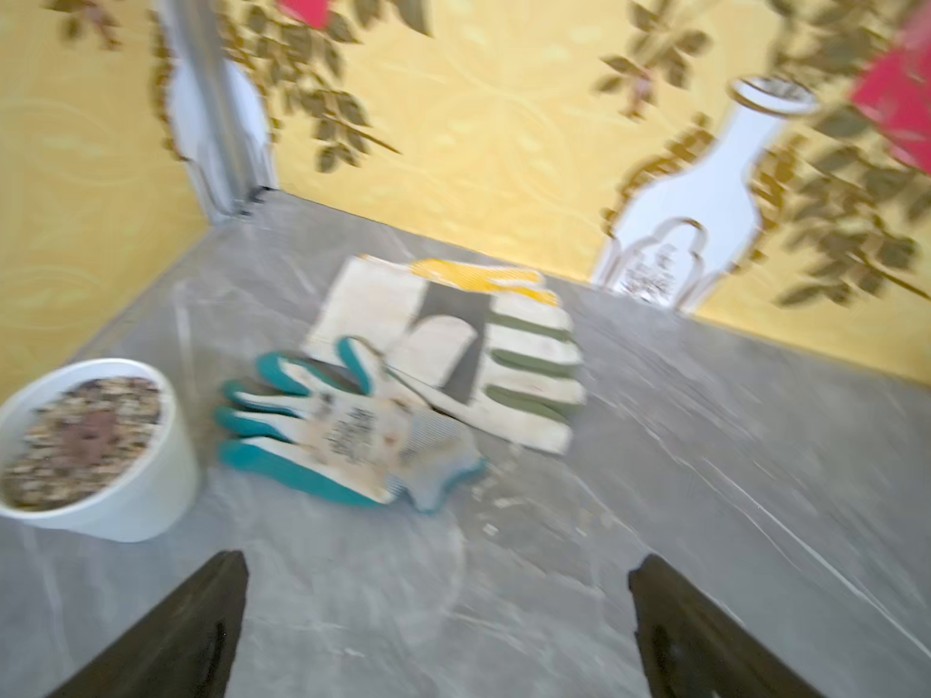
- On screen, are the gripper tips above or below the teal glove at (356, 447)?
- The gripper tips appear below the teal glove at (356, 447) in the photo.
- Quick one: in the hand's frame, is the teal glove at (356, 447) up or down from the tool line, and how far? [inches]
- The gripper's vertical error to the teal glove at (356, 447), expressed in its own frame, is 4.6 in down.
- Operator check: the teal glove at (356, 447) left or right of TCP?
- To reach the teal glove at (356, 447), the hand has to go left.
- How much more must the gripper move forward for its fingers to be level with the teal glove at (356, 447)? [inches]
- The forward offset of the teal glove at (356, 447) from the gripper's fingertips along the gripper's axis is 7.2 in.
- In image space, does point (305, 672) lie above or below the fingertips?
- Point (305, 672) appears below the fingertips in the picture.
